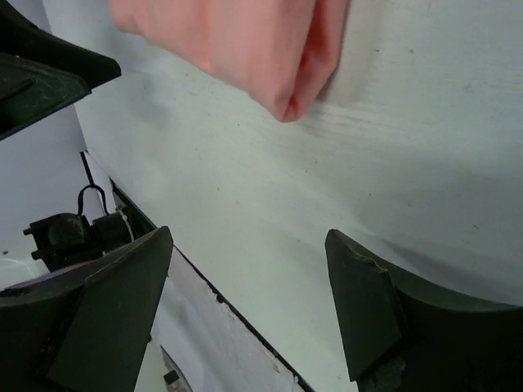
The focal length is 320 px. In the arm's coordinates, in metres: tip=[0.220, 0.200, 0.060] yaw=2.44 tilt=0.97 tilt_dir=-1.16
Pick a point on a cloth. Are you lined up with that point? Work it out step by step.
Cloth: at (274, 48)
Spot straight below the gripper: (321, 204)
Error right in the picture ~ -0.004 m
Error up in the picture ~ 0.079 m
Picture right, in the arm's axes = (cos(yaw), sin(yaw)) = (cos(2.44), sin(2.44)) = (-0.764, 0.645)
Picture up, in the arm's axes = (-sin(yaw), cos(yaw)) = (-0.645, -0.764)
Move = error right * picture right + error up * picture up = -0.004 * (-0.764, 0.645) + 0.079 * (-0.645, -0.764) = (-0.048, -0.063) m
New position = tip + move = (0.220, 0.200) + (-0.048, -0.063) = (0.172, 0.137) m
Length of the move = sqrt((-0.048)**2 + (-0.063)**2) = 0.079 m
Lined up (within 0.02 m)? 0.079 >= 0.02, so no
